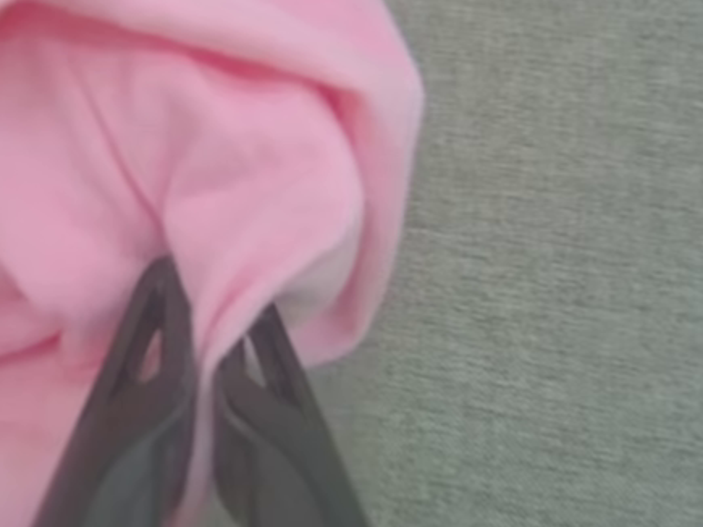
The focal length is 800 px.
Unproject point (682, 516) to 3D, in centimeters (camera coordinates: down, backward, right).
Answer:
(4.3, -15.4, 5.5)

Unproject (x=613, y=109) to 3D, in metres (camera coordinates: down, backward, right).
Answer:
(-0.033, -0.180, 0.053)

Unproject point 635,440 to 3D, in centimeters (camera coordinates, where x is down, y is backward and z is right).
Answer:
(3.1, -15.8, 4.9)

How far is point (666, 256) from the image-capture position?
0.557ft

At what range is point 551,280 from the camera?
166 mm

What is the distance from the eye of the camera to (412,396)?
157 millimetres

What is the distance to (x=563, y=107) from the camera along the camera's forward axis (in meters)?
0.180

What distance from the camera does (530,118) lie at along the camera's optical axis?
17.8 centimetres

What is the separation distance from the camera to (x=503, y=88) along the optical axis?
18.0 centimetres

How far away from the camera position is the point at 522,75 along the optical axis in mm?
182

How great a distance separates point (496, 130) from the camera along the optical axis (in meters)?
0.177

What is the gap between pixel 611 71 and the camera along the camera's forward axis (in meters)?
0.184
